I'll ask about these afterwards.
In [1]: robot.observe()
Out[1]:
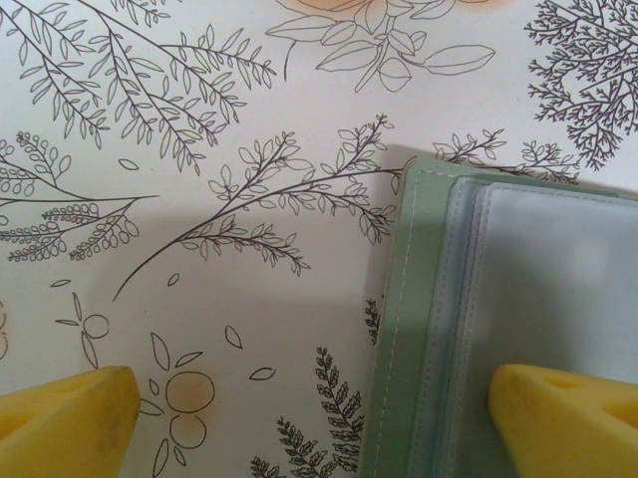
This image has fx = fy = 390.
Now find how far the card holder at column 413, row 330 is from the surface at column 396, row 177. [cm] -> 4.1 cm
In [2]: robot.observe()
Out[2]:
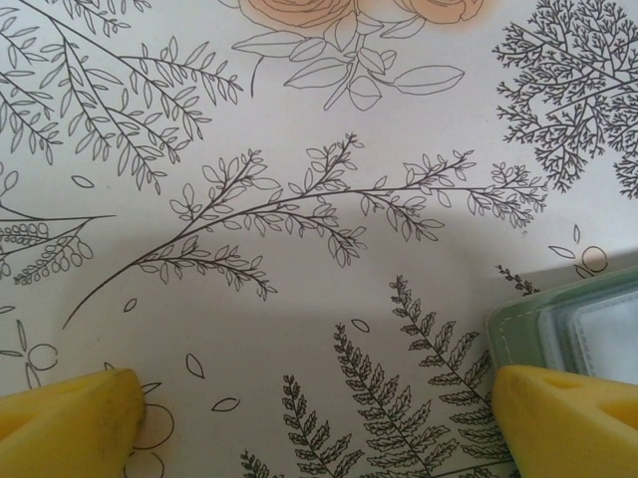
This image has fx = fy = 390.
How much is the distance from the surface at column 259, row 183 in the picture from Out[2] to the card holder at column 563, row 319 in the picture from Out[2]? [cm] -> 8.2 cm
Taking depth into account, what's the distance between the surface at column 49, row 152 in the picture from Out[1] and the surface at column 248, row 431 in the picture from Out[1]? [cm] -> 9.3 cm
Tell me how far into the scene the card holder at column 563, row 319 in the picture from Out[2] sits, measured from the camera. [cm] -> 9.3 cm
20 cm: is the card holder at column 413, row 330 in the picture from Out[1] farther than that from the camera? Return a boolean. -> false
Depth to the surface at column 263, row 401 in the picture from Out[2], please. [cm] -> 9.7 cm
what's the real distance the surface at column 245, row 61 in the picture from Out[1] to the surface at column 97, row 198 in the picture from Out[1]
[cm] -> 5.5 cm
